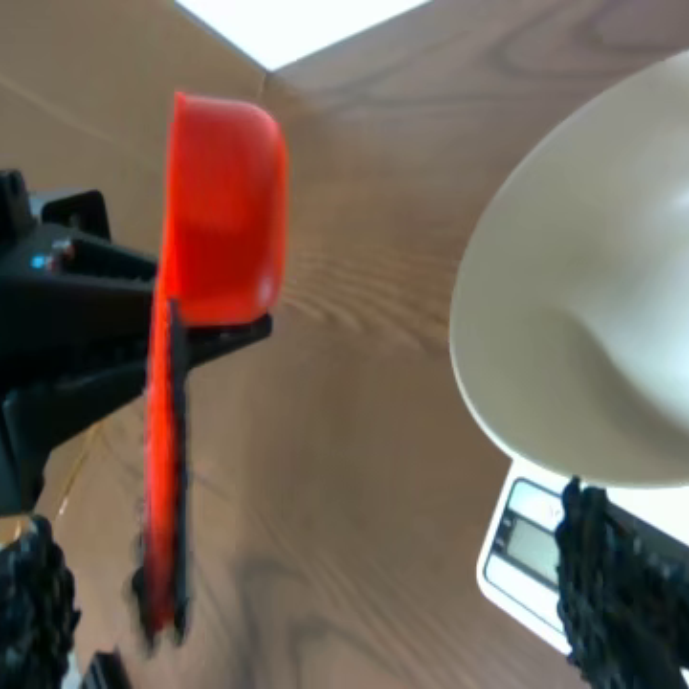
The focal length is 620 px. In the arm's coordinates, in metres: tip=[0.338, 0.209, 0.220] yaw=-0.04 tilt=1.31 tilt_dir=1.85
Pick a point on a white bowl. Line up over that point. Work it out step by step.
White bowl: at (682, 314)
Where the gripper would land: (289, 569)
Gap right in the image ≈ 0.036 m
Gap up in the image ≈ 0.145 m
Image right, in the arm's axes = (cos(yaw), sin(yaw)) = (cos(-0.04), sin(-0.04)) = (0.999, -0.040)
Image up, in the arm's axes = (-sin(yaw), cos(yaw)) = (0.040, 0.999)
Move = gap right × image right + gap up × image up = 0.036 × (0.999, -0.040) + 0.145 × (0.040, 0.999) = (0.042, 0.143) m
New position = tip + move = (0.338, 0.209) + (0.042, 0.143) = (0.380, 0.352) m
Length of the move = √(0.042² + 0.143²) = 0.149 m
Already lined up (within 0.02 m)? 0.149 ≥ 0.02, so no
